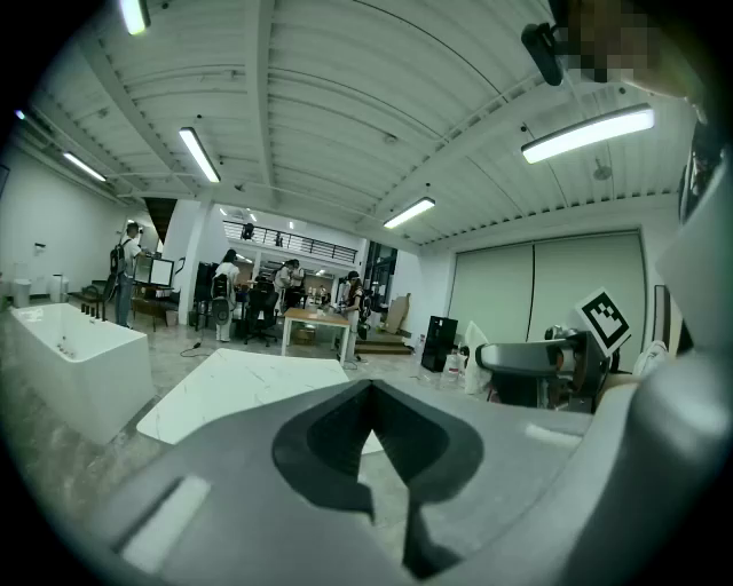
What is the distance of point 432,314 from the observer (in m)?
3.974

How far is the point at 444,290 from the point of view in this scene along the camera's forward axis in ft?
12.302

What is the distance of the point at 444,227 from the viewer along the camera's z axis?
3302 millimetres

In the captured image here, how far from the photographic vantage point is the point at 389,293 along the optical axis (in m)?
5.488

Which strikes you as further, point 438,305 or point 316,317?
point 438,305

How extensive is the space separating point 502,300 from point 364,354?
9.454 ft

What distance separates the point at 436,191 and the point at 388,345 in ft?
10.990

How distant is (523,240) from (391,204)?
240.8cm

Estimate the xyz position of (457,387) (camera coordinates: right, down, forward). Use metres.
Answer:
(1.446, 1.518, 2.438)

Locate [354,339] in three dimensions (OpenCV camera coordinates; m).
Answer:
(-0.249, 0.790, 2.969)

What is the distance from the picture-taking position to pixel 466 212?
2.573m

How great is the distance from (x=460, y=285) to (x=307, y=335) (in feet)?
11.357

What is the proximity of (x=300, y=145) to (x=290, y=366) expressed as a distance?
2.460m

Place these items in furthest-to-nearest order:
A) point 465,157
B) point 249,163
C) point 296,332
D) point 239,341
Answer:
point 296,332
point 239,341
point 249,163
point 465,157

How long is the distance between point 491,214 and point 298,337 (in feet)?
13.931

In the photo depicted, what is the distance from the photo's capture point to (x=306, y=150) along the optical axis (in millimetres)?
1774

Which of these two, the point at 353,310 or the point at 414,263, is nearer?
the point at 353,310

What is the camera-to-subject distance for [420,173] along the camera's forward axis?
6.050 ft

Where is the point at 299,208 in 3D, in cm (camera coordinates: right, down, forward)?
(-147.0, -182.7, 331.6)

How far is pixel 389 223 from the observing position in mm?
2842

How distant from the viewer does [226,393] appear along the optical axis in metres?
0.459

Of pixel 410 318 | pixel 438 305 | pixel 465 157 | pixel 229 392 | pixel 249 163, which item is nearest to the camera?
pixel 229 392
